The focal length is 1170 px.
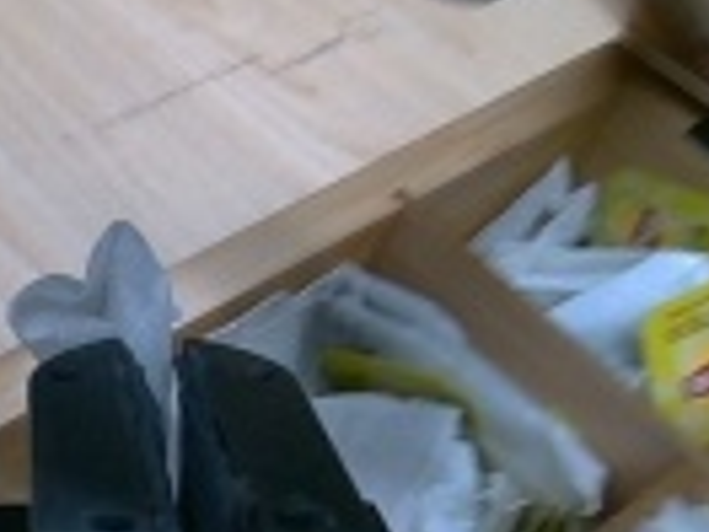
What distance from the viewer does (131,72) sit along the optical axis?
35.1 cm

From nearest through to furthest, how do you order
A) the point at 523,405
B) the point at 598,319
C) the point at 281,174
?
the point at 523,405, the point at 598,319, the point at 281,174

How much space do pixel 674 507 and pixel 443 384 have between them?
0.041 metres

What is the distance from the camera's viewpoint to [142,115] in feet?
1.117

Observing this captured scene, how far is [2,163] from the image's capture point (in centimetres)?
31.4

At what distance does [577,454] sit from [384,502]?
37 mm

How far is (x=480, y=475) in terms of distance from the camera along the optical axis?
0.666 ft

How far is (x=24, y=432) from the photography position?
0.182 m

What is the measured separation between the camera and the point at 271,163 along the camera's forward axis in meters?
0.340

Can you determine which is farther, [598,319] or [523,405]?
[598,319]

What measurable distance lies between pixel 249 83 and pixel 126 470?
0.287 m

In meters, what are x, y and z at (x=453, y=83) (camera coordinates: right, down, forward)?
(0.028, -0.056, 0.383)

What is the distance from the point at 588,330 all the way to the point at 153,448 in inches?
6.57

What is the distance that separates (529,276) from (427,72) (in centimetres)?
14.5

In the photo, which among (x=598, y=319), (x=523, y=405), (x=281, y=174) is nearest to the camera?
(x=523, y=405)

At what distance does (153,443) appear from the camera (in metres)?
0.090

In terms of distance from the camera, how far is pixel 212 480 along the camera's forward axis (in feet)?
0.285

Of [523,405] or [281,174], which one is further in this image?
[281,174]

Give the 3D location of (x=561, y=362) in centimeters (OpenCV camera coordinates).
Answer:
(3.4, 1.7, 21.8)

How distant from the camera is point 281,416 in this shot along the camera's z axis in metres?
0.094

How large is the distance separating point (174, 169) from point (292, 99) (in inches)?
1.94

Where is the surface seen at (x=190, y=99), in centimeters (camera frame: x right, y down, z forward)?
(-4.9, -4.9, 35.0)
